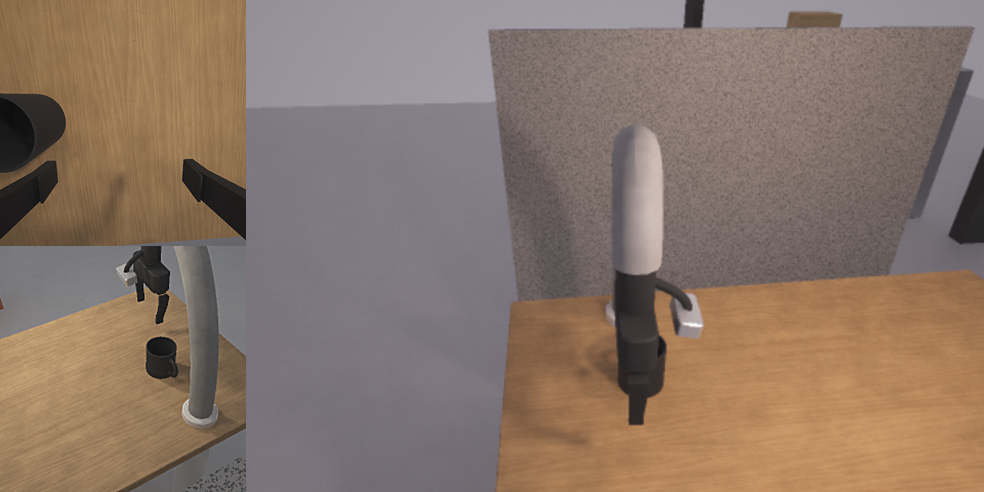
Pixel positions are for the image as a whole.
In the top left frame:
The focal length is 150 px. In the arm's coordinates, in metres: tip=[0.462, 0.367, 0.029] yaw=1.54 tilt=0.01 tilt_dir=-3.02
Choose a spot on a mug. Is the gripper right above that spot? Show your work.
Mug: at (7, 129)
Going straight down, the gripper lands at: (118, 136)
Error right in the picture ≈ -0.164 m
Error up in the picture ≈ 0.018 m
Picture right, in the arm's axes = (cos(yaw), sin(yaw)) = (cos(1.54), sin(1.54)) = (0.031, 1.000)
Picture up, in the arm's axes = (-sin(yaw), cos(yaw)) = (-1.000, 0.031)
Move = error right × picture right + error up × picture up = -0.164 × (0.031, 1.000) + 0.018 × (-1.000, 0.031) = (-0.023, -0.163) m
Target = tip + move = (0.462, 0.367) + (-0.023, -0.163) = (0.439, 0.204) m
Length of the move = √((-0.023)² + (-0.163)²) = 0.165 m
Lined up (within 0.02 m)? 0.165 ≥ 0.02, so no
